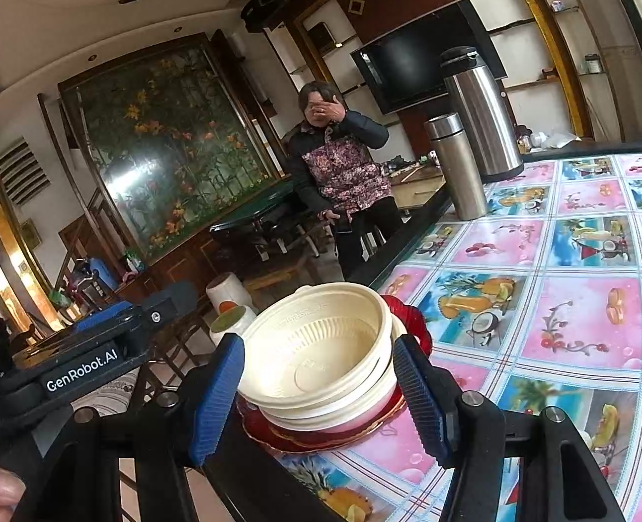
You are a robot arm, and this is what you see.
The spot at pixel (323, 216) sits 146.1 centimeters from the camera.
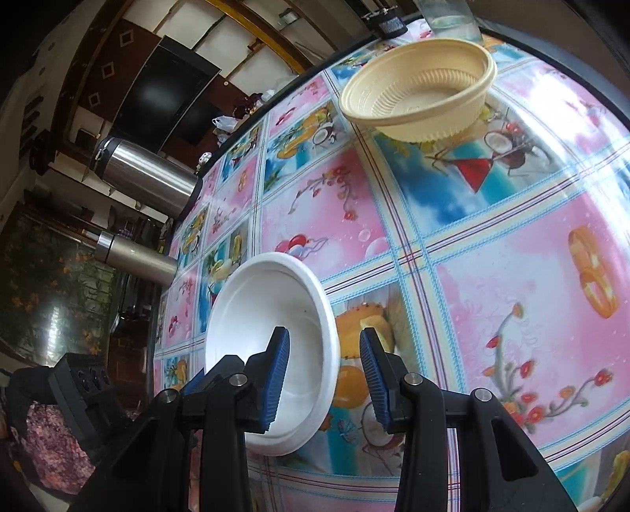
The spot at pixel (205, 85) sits 144.5 centimeters from the camera.
